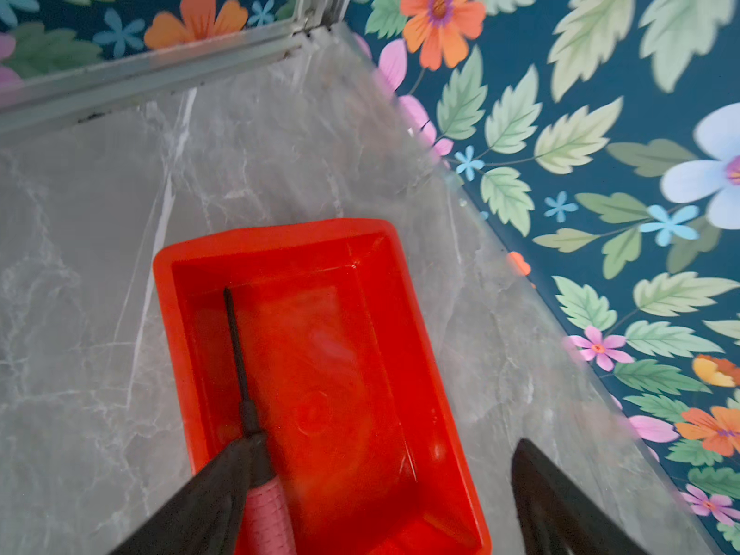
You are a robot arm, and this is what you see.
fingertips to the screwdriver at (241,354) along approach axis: 3.3 in
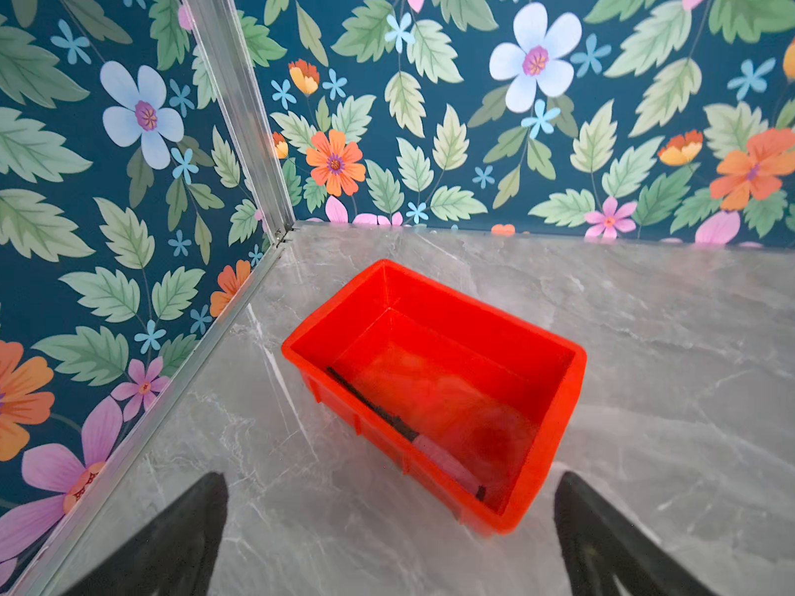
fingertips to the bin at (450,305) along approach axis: 7.8 in
